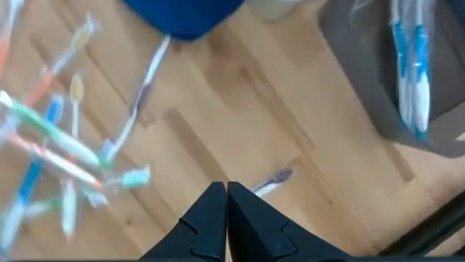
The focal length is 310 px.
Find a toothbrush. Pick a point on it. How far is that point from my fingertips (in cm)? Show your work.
Where the fingertips would meet: at (233, 197), depth ≈ 10.9 cm
Toothbrush: at (111, 148), depth ≈ 34.0 cm
Forward = object depth − fingertip depth = 34.0 − 10.9 = 23.1 cm
Right of the fingertips ≈ -11.2 cm
Down from the fingertips ≈ -1.5 cm
Distance = √(forward² + right² + down²) = √(23.1² + (-11.2)² + (-1.5)²) = 25.7 cm
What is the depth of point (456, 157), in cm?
35.0
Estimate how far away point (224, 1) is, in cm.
33.2
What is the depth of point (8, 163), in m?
0.342
